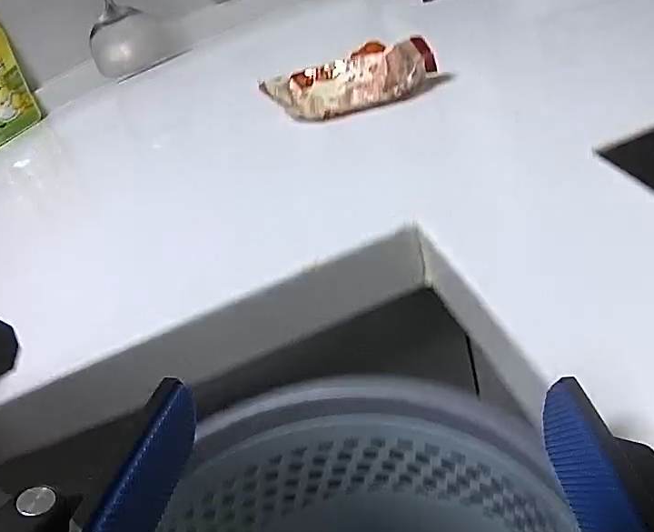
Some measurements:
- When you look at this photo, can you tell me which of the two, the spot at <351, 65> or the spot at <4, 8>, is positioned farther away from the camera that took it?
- the spot at <4, 8>
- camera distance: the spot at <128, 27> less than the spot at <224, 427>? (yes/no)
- no
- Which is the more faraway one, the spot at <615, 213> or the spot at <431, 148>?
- the spot at <431, 148>
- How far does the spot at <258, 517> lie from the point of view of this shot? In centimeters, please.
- 31.5 centimeters
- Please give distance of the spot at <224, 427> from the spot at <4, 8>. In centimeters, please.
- 67.4 centimeters
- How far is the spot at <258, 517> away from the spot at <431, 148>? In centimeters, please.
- 23.8 centimeters
